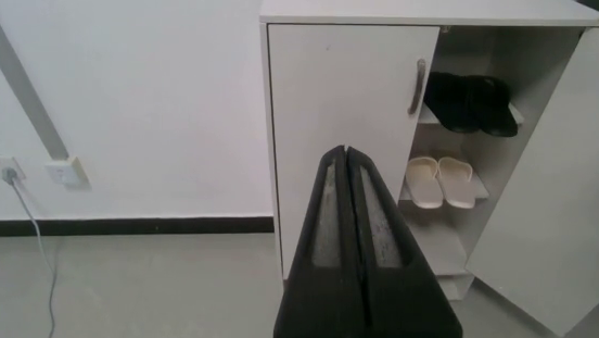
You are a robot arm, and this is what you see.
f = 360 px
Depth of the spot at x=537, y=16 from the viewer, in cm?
Around 54.4 centimeters.

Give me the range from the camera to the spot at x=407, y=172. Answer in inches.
About 36.9 inches.

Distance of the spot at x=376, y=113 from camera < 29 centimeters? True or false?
False.

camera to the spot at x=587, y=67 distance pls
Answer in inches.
23.2 inches.

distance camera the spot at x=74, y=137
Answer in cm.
It's 103.3 centimeters away.

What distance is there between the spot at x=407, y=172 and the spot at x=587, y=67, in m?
The distance is about 0.447 meters.

